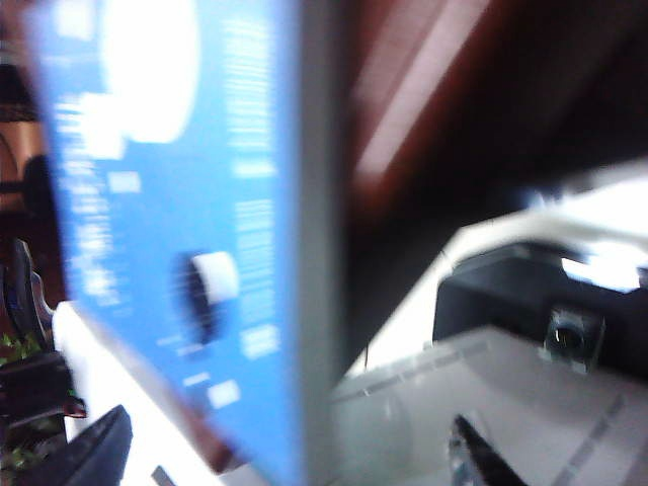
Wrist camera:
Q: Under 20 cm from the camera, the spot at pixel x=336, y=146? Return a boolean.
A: True
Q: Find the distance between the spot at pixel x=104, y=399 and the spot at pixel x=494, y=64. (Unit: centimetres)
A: Approx. 43.1 cm
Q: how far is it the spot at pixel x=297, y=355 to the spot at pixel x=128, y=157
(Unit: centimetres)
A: Approx. 12.0 cm
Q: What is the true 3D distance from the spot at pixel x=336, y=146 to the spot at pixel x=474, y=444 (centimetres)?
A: Approx. 7.4 cm
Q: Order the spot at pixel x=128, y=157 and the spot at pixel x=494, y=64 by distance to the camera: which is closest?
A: The spot at pixel x=494, y=64
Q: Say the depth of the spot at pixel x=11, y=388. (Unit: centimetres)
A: Approx. 46.0 cm
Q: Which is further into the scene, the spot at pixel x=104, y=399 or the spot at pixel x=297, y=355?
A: The spot at pixel x=104, y=399
